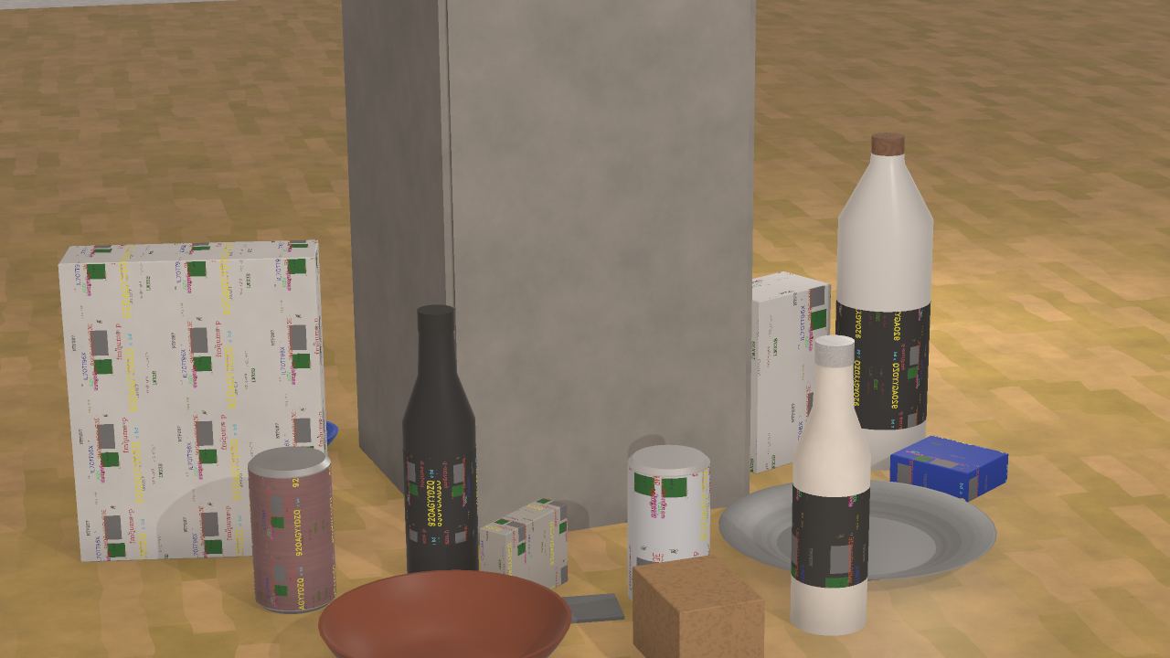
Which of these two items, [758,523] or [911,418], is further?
[911,418]

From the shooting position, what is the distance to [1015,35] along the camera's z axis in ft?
15.132

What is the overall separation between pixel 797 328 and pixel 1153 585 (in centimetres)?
42.5

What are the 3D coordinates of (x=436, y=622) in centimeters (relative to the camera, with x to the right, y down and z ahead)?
(-11.6, 22.9, 173.3)

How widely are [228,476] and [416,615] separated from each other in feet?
0.798

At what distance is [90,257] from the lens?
183.7cm

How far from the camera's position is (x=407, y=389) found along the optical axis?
1990 millimetres

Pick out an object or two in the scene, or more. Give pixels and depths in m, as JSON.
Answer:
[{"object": "plate", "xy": [898, 529], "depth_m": 1.936}, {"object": "bottle", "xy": [887, 300], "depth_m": 2.045}]

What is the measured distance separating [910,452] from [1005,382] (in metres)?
0.334

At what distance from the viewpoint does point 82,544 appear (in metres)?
1.886

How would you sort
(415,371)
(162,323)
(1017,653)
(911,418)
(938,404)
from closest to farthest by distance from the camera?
(1017,653)
(162,323)
(415,371)
(911,418)
(938,404)

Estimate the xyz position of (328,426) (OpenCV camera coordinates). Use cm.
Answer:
(-25.1, 9.5, 217.3)

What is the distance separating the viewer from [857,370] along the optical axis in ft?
6.802

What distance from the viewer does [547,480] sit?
75.91 inches

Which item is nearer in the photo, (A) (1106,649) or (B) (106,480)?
(A) (1106,649)

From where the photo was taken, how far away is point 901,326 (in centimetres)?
205.4

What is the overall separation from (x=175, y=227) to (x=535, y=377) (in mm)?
1278

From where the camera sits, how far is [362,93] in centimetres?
201.7
